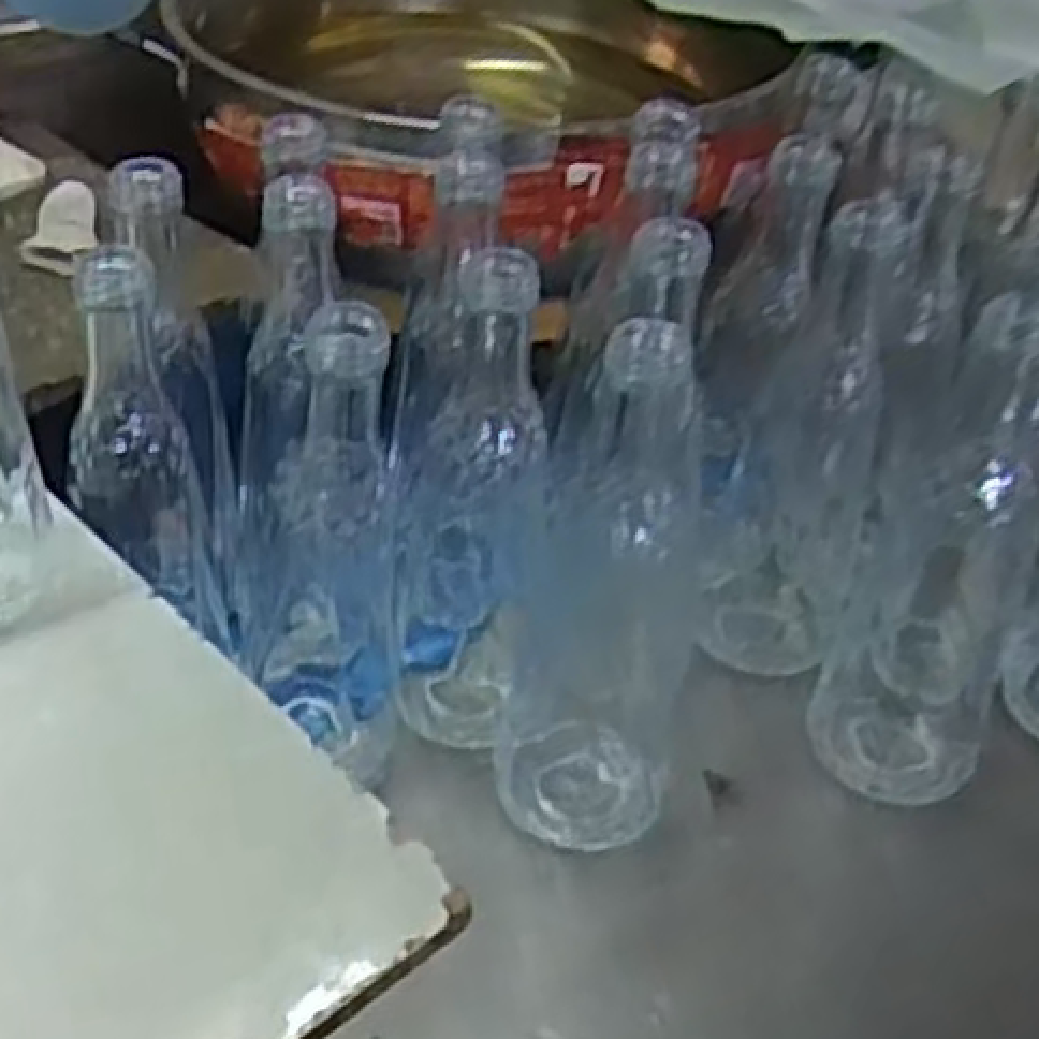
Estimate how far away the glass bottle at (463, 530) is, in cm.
54.9
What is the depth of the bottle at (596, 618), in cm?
51.4
